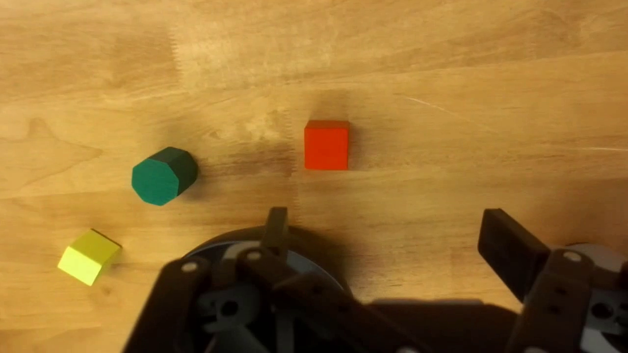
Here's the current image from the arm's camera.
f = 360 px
Query: 7.5 centimetres: is the red block near (326,131) wider than that?
Result: No.
Query: What is the true length of the green block near (167,172), not its size in pixels?
Result: Approximately 5.1 centimetres.
Query: Hey, how wide's the green block near (167,172)?
Result: Roughly 3.6 centimetres.
Query: Width of the yellow block near (88,256) please.
Result: That'd be about 3.6 centimetres.
